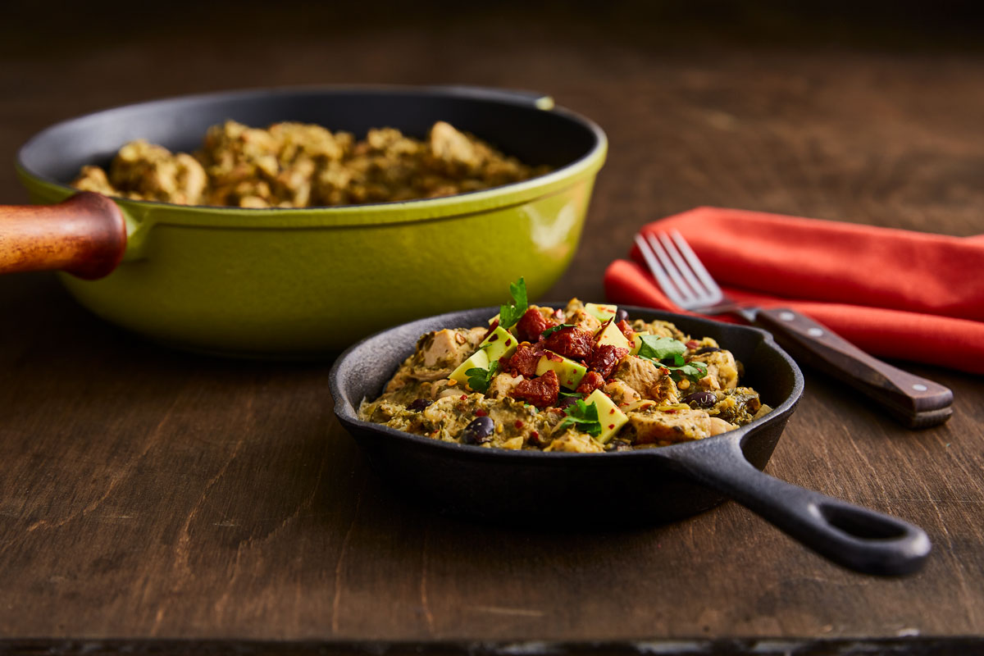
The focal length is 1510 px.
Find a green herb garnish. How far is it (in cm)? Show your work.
Position in the image: (671, 357)
Edge pixels: (640, 337), (703, 376)
Size in the image = sqrt((703 - 640)^2 + (376 - 337)^2) = 74 px
Actual size: about 2.8 cm
Distance = focal length * actual size / size in the image = 1510 * 2.8 / 74 = 57.1 cm
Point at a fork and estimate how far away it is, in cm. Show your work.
Position in the image: (798, 336)
Edge pixels: (635, 242), (949, 416)
Size in the image = sqrt((949 - 635)^2 + (416 - 242)^2) = 359 px
Actual size: about 15.3 cm
Distance = focal length * actual size / size in the image = 1510 * 15.3 / 359 = 64.4 cm
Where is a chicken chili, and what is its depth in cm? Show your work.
Position in the image: (304, 168)
Edge pixels: (79, 172), (548, 168)
Size in the image = sqrt((548 - 79)^2 + (172 - 168)^2) = 469 px
Actual size: about 22.7 cm
Distance = focal length * actual size / size in the image = 1510 * 22.7 / 469 = 73.1 cm
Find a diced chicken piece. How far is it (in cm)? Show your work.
Position in the image: (669, 425)
Edge pixels: (630, 425), (710, 425)
Size in the image = 710 - 630 = 80 px
Actual size: about 2.7 cm
Distance = focal length * actual size / size in the image = 1510 * 2.7 / 80 = 51.0 cm
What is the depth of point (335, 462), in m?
0.58
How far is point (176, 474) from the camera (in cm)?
57.3
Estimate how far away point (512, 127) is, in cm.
78.7
